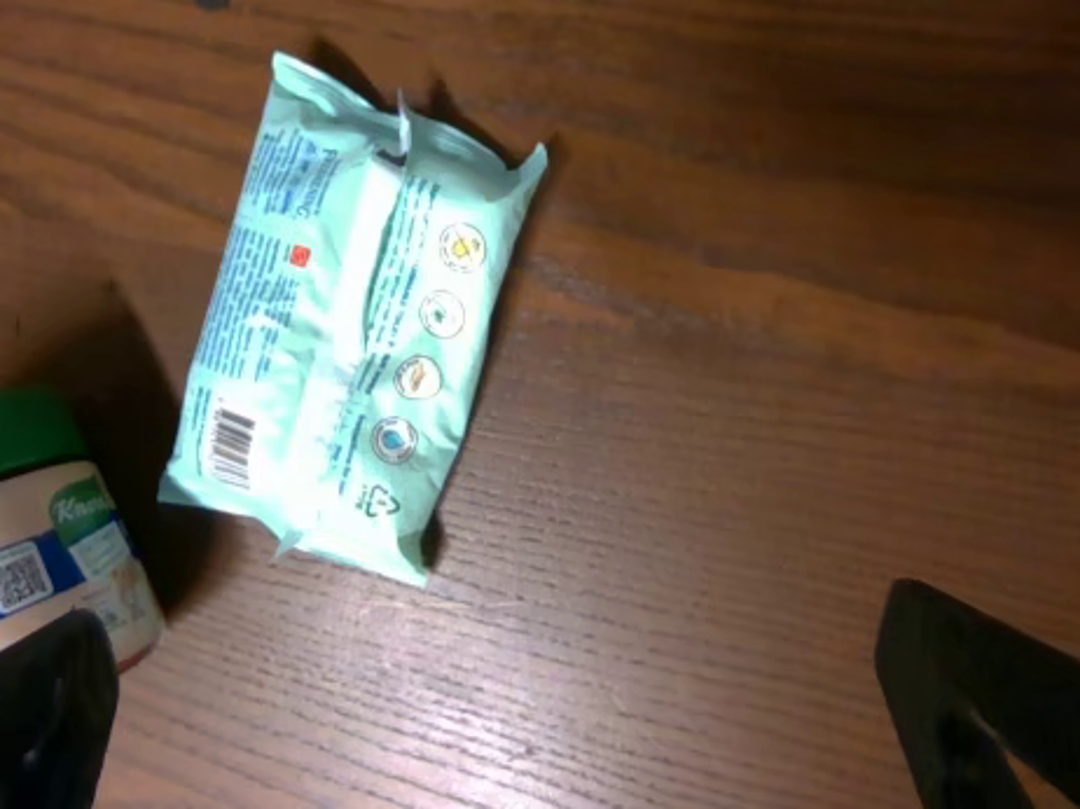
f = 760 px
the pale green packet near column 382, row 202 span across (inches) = 2.9
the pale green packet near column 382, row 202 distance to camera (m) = 0.195
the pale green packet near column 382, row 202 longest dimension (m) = 0.127
